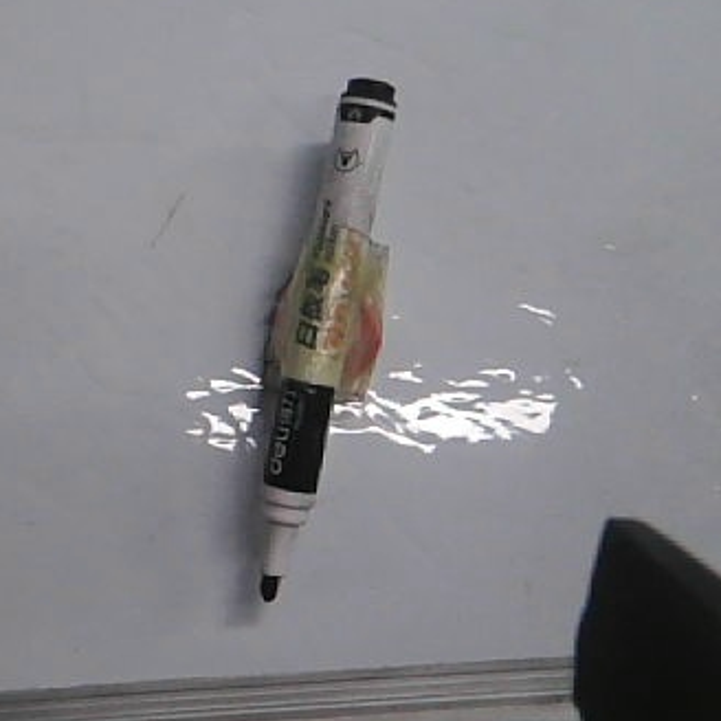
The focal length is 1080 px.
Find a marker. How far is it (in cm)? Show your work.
Position in the image: (319, 328)
Edges: (265, 516), (385, 84)
Apparent size = √((385 − 265)² + (516 − 84)²) = 448 px
Physical size ≈ 11.5 cm
Depth = focal length × physical size / apparent size = 1080 × 11.5 / 448 = 27.7 cm
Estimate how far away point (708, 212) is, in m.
0.313
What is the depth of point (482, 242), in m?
0.307
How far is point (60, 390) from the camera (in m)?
0.293
